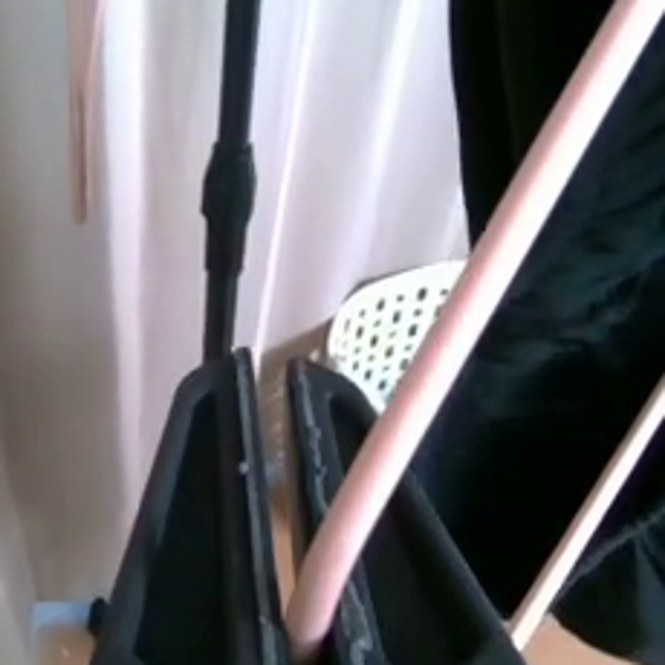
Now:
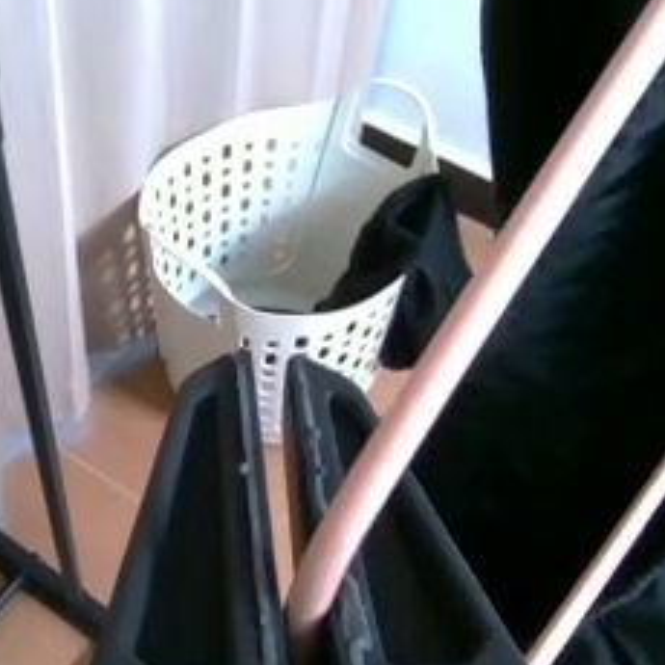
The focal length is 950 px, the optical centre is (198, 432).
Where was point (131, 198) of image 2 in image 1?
[322, 324]
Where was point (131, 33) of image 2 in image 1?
[357, 174]
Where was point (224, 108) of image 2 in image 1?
[427, 253]
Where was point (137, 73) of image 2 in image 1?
[354, 211]
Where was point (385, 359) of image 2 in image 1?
hidden
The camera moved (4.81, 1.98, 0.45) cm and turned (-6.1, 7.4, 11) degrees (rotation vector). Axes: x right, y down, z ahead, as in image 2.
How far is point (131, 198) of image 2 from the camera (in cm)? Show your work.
Same point in image 1: (322, 324)
Lens distortion: small
Corrected for the turn = (322, 324) rotated by (6.1, -7.4, -11) degrees = (168, 211)
Shift in x = 168 - 131 = 37 px
Pixels from centre = 168 - 198 = -30 px
Depth = (focal length * move right - pixels from centre * move ahead) / shift = (950 * 4.81 - (-30) * 0.45) / 37 = (4569.5 - (-13.5)) / 37 = 4583 / 37 = 123.9 cm
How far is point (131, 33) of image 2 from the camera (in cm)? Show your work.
Same point in image 1: (357, 174)
Lens distortion: small
Corrected for the turn = (357, 174) rotated by (6.1, -7.4, -11) degrees = (174, 51)
Shift in x = 174 - 131 = 43 px
Pixels from centre = 174 - 198 = -24 px
Depth = (focal length * move right - pixels from centre * move ahead) / shift = (950 * 4.81 - (-24) * 0.45) / 43 = (4569.5 - (-10.8)) / 43 = 4580.3 / 43 = 106.5 cm
